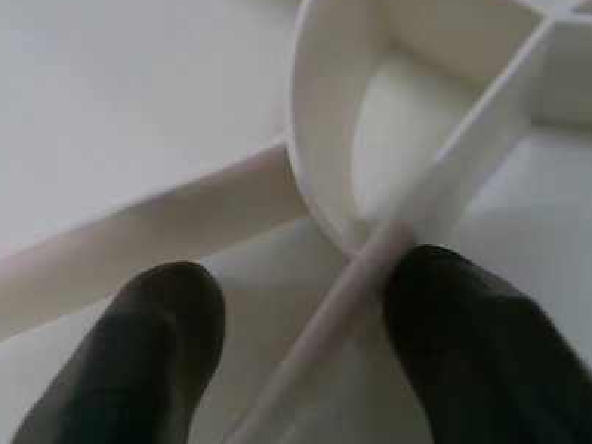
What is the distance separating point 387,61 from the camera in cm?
11.8

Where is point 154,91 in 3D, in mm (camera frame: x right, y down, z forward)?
(-30, -28, 125)

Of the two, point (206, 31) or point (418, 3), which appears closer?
point (418, 3)

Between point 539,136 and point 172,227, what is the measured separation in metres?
0.066

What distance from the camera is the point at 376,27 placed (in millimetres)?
113

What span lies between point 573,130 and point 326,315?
5.1 cm

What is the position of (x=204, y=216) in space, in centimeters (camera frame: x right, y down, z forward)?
(-1.7, -0.1, 11.0)

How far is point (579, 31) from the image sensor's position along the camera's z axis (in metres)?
0.086

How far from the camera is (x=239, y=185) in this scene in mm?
107

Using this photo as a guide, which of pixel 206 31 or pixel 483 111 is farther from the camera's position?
pixel 206 31

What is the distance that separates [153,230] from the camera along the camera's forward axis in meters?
0.112

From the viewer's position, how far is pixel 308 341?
9.7cm

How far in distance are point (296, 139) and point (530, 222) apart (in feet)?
0.133

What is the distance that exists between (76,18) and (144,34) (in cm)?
2.1

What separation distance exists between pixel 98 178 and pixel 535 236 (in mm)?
83

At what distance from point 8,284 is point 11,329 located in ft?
0.052

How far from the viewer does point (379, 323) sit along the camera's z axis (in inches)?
4.03

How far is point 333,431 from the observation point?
0.310 feet

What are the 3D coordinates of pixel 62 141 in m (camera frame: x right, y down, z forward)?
(-0.051, -0.018, 0.128)

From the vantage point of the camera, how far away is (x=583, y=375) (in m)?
0.066
